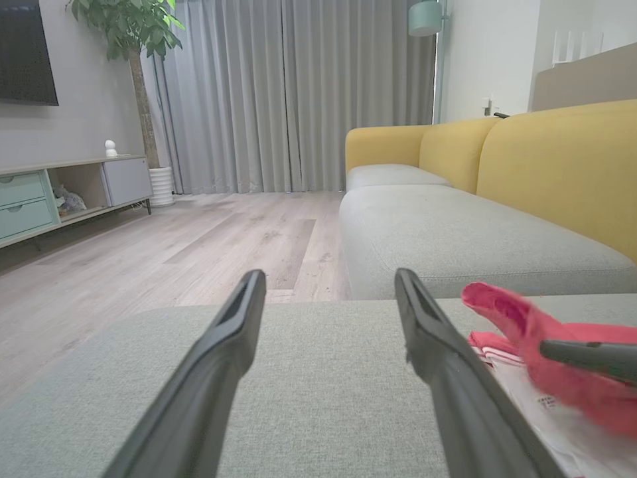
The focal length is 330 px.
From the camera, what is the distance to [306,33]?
3310mm

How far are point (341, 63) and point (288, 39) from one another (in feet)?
1.919

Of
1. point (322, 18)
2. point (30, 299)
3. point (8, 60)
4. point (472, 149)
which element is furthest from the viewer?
point (322, 18)

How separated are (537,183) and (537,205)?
0.239ft

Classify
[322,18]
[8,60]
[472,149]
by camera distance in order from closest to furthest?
[472,149], [8,60], [322,18]

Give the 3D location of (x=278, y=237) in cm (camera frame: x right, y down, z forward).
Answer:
(-24.9, -1.0, 203.5)

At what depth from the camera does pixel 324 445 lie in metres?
0.219

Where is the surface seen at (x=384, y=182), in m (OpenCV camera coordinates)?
(0.363, -0.312, 1.788)

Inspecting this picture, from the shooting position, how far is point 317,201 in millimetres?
3136

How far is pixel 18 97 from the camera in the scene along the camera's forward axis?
6.215 feet

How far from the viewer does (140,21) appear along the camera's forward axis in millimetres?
2612

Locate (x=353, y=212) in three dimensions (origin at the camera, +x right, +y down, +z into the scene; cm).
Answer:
(13.0, -9.8, 118.3)

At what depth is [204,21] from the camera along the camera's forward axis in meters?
3.350

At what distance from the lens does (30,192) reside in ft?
5.601

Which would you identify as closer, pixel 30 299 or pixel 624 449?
pixel 624 449

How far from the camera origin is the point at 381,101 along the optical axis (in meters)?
3.433

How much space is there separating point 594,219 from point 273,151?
3229 millimetres

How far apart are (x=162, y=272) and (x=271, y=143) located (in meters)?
2.419

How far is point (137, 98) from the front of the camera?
2.894 meters

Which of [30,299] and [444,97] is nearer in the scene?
[30,299]

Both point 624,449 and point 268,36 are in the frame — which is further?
point 268,36

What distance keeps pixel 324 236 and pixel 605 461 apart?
187.0cm

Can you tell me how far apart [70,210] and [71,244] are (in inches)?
11.06
